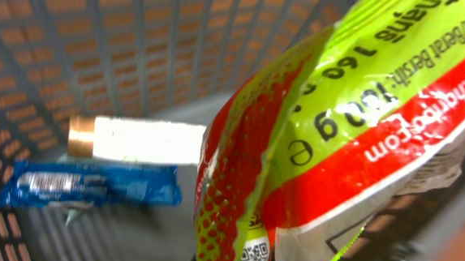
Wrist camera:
width (the blue foil packet): 52 mm
the gold cap major axis length: 47 mm
depth reading for the gold cap: 294 mm
